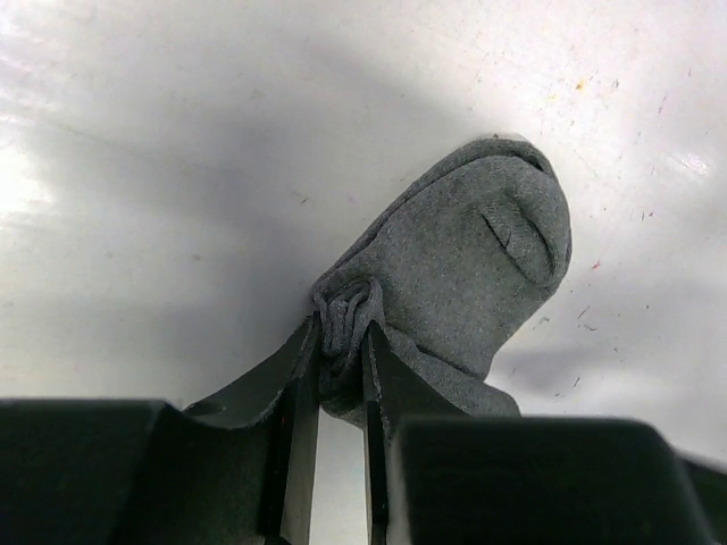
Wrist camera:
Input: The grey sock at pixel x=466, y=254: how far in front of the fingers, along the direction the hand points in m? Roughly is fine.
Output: 0.03 meters.
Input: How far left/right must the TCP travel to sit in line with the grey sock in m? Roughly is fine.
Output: Right by 0.04 meters.
